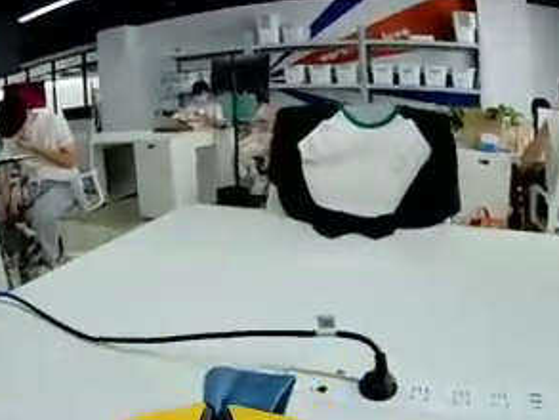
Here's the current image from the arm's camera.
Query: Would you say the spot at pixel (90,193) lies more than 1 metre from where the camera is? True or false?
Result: True.
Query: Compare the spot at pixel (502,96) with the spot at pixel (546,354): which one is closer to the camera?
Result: The spot at pixel (546,354).
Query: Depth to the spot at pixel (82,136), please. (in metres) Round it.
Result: Around 2.1 metres.
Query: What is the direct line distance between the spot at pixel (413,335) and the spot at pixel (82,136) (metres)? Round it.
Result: Around 2.2 metres.
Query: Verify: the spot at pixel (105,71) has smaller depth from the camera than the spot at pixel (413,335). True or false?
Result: False.
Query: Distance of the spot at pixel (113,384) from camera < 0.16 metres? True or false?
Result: False.
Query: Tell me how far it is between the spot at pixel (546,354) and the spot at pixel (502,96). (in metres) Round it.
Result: Around 4.7 metres.
